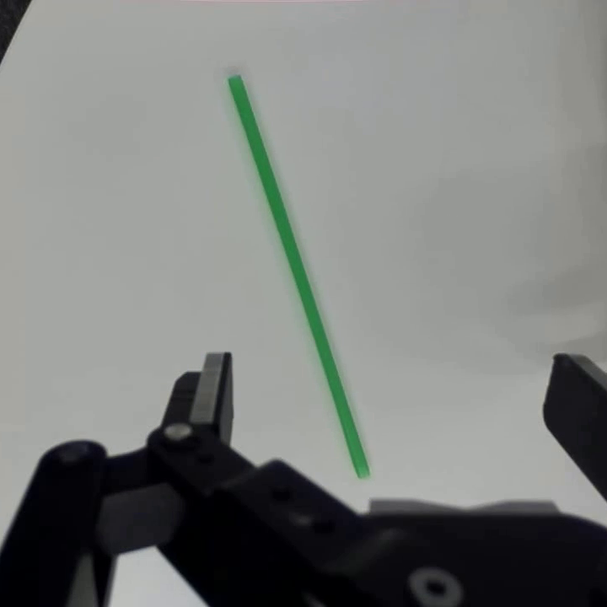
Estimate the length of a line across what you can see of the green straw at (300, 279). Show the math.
Physical span ≈ 25.3 cm
Edge pixels: (234, 76), (365, 477)
Span in pixels = sqrt((365 - 234)^2 + (477 - 76)^2) = 422 px
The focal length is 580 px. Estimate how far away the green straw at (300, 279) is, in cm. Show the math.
Distance = focal length * physical span / span in pixels = 580 * 25.3 / 422 = 34.8 cm
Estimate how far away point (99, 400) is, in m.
0.357
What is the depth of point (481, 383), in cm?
35.2
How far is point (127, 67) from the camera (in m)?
0.319
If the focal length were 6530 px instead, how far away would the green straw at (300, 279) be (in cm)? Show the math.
Distance = focal length * physical span / span in pixels = 6530 * 25.3 / 422 = 391.5 cm
